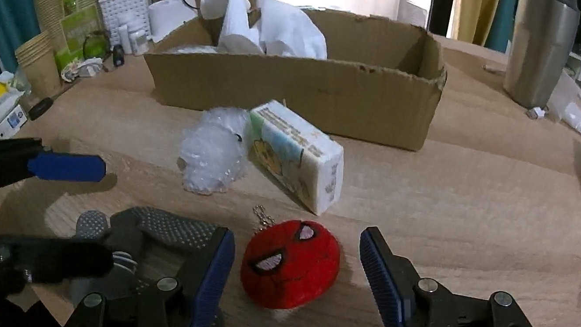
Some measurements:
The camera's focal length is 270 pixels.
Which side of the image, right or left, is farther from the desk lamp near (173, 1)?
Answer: Right
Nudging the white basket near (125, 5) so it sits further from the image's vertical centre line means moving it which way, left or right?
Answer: Left
